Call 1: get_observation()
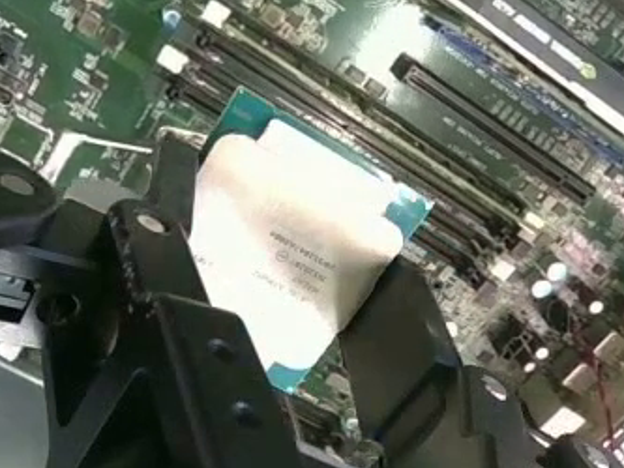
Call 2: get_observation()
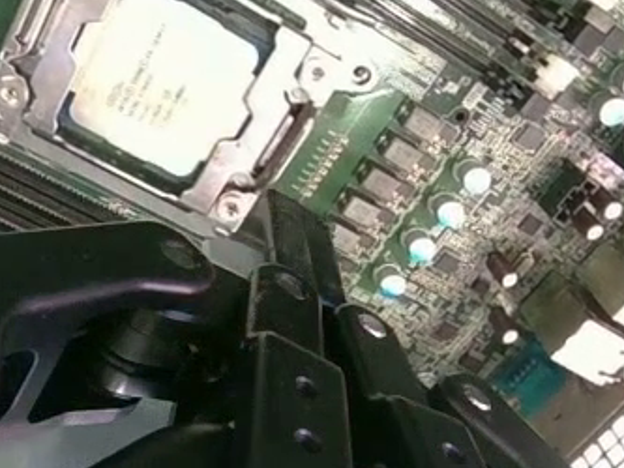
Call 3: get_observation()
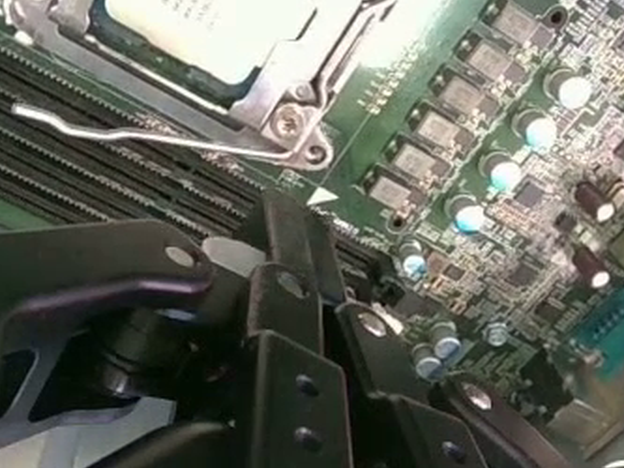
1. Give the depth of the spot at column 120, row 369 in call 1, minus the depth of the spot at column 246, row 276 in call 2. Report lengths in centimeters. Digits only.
-3.7
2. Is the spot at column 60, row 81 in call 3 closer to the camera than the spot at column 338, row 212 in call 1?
No
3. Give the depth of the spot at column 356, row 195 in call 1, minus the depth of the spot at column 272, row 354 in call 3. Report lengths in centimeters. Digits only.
5.0
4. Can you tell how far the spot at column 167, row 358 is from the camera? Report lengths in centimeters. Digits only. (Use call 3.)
10.9
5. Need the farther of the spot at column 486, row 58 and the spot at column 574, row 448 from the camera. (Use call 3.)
spot at column 574, row 448
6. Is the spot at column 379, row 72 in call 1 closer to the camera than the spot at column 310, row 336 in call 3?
No
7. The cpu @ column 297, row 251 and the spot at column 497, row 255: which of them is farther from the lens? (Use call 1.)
spot at column 497, row 255
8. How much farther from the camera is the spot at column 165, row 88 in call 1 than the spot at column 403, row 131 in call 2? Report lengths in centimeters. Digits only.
3.8
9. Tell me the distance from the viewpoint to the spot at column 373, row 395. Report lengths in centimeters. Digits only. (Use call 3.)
10.6
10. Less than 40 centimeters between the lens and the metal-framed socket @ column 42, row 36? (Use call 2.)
Yes
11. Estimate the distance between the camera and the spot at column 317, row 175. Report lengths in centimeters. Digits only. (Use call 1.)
14.2
